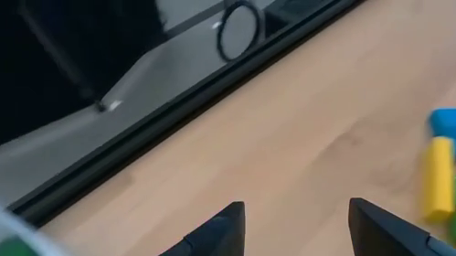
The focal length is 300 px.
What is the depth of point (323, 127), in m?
0.29
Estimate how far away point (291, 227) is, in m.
0.24
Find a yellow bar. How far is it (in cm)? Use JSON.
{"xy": [439, 188], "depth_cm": 24.1}
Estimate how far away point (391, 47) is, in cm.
35.5
